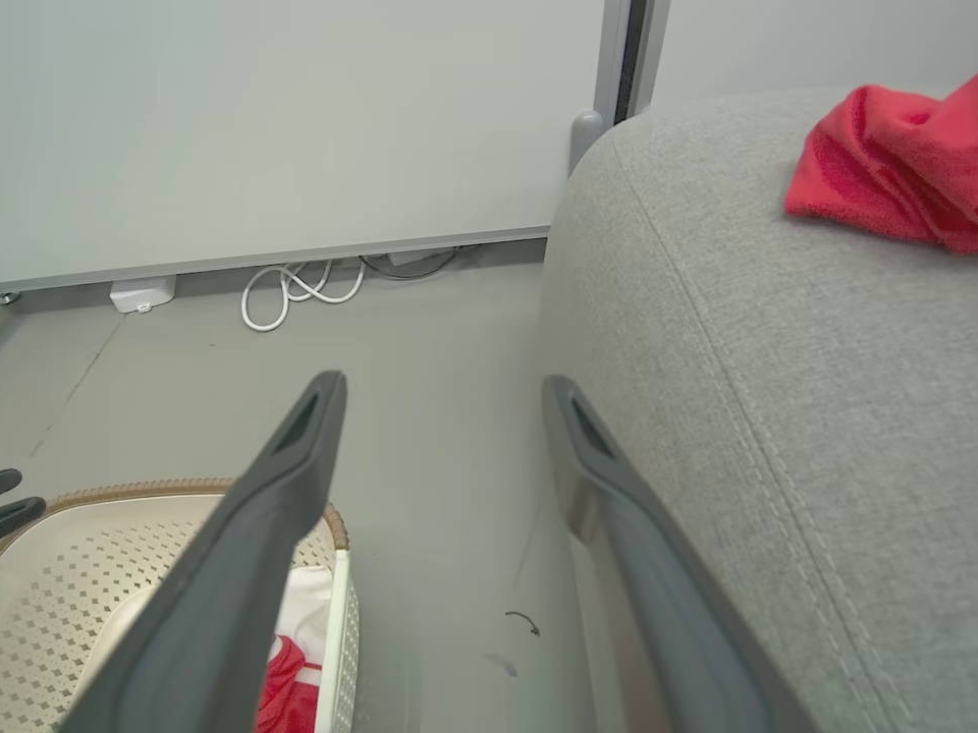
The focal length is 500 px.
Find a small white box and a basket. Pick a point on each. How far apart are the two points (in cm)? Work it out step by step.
Small white box: pixel (139, 293), depth ≈ 80.5 cm
Basket: pixel (57, 576), depth ≈ 41.0 cm
Offset in the image plane ≈ 34.3 cm
Depth offset = 80.5 - 41.0 = 39.5 cm
Straight-line distance = √(offset in the image plane² + depth offset²) = √(34.3² + 39.5²) = 52.3 cm
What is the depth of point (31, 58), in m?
0.546
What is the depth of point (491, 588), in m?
0.469
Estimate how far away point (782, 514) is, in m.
0.160
